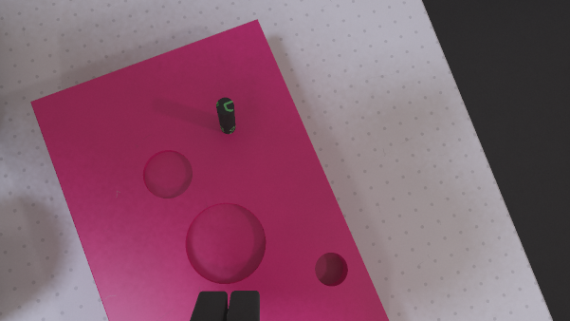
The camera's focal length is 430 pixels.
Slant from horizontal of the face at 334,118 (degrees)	0 deg
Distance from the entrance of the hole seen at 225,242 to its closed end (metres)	0.006 metres
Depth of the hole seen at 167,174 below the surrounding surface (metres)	0.004 metres
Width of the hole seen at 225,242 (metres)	0.036 metres
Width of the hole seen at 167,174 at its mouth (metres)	0.022 metres
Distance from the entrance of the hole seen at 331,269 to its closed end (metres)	0.009 metres
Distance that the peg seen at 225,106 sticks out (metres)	0.031 metres
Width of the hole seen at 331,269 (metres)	0.015 metres
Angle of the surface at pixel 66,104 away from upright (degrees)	90 deg
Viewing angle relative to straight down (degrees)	12 deg
